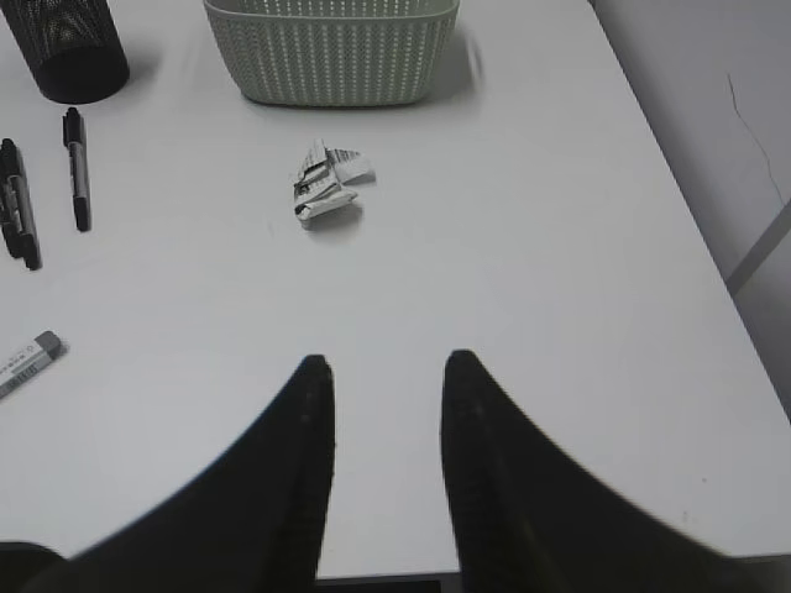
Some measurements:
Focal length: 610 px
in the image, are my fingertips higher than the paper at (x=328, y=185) Nope.
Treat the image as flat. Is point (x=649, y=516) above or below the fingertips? In the image, point (x=649, y=516) is below the fingertips.
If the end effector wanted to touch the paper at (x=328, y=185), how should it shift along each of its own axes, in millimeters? Go 40 millimeters left, 48 millimeters down and 321 millimeters forward.
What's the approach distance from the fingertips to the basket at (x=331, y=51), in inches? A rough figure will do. 16 inches ahead.
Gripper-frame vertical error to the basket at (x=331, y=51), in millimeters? Move the gripper 36 millimeters up.
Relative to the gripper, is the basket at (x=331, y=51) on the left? Yep.
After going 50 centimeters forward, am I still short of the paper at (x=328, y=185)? Nope.
